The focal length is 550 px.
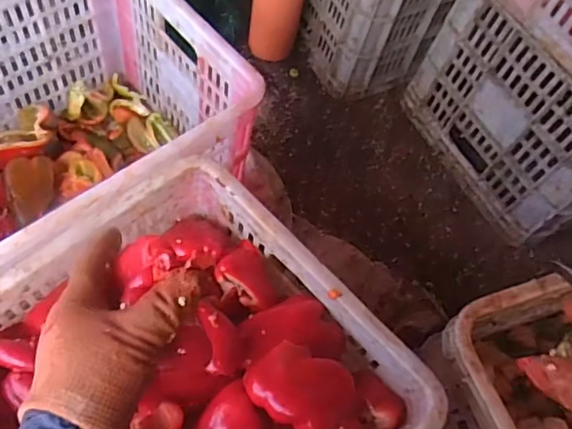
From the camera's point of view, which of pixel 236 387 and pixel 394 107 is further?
pixel 394 107

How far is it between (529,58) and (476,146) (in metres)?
0.174

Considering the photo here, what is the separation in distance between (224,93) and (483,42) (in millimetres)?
386

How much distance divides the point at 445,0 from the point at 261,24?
295mm

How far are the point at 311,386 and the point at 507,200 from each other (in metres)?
0.541

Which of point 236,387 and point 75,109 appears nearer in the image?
point 236,387

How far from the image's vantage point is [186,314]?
1.057ft

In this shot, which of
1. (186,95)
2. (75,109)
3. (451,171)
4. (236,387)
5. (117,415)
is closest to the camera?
(117,415)

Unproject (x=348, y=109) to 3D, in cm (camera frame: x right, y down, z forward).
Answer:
(10.4, -18.6, 99.9)

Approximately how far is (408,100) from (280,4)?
0.281 m

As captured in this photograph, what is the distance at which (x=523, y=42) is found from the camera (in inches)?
30.12

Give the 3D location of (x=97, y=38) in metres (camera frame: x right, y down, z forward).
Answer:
(-0.298, -0.276, 0.840)

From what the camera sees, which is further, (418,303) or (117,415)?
(418,303)

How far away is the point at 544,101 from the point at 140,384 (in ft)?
2.209

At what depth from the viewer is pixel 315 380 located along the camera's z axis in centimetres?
49.4

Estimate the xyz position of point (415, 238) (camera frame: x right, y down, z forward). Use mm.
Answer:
(199, 37, 909)

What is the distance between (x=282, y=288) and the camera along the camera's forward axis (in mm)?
604

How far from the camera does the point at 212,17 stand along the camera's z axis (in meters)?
1.050

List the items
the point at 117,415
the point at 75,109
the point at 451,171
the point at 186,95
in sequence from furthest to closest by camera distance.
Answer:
the point at 451,171, the point at 75,109, the point at 186,95, the point at 117,415

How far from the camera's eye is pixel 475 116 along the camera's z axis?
35.12 inches

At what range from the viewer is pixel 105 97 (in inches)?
35.63

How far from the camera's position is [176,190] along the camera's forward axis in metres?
0.593

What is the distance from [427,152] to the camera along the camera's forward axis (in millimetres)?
988
